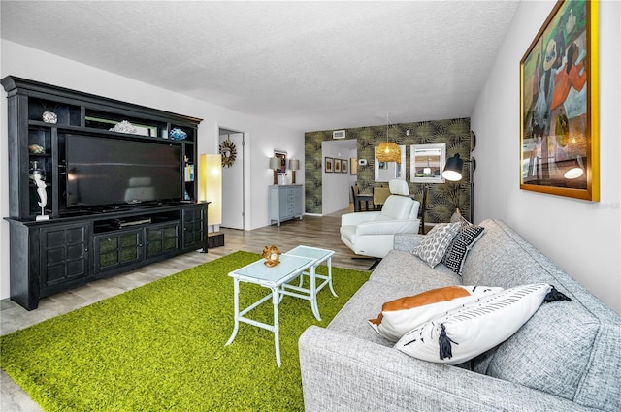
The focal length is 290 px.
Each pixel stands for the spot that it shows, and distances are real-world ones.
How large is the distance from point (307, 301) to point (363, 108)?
4.19 meters

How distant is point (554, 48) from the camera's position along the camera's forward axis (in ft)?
4.72

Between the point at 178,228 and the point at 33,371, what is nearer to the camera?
the point at 33,371

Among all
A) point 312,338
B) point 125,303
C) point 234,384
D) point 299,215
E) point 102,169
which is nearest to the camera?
point 312,338

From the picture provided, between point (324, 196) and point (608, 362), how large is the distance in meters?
8.13

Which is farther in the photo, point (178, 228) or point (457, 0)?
point (178, 228)

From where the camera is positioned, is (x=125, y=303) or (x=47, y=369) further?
(x=125, y=303)

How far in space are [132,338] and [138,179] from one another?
7.61ft

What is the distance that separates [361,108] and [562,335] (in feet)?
17.6

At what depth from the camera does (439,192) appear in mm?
7070

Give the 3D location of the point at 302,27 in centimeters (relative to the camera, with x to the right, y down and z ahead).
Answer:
(-7, -160, 263)

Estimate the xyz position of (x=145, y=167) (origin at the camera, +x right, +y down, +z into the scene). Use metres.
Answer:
(-2.15, -0.50, 3.81)

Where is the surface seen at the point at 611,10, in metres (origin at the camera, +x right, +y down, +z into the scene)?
(1.05, -0.68, 1.03)

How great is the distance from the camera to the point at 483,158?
4.23 meters

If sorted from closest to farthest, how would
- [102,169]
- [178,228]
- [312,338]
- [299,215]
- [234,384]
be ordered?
[312,338], [234,384], [102,169], [178,228], [299,215]

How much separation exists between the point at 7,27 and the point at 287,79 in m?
2.78

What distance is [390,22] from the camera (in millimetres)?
2562

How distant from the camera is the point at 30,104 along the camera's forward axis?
2.97 meters

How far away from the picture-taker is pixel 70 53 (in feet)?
10.4

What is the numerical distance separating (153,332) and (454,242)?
2.36 metres

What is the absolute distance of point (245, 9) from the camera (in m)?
2.35

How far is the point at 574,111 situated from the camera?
4.06ft

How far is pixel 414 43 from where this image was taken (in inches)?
115
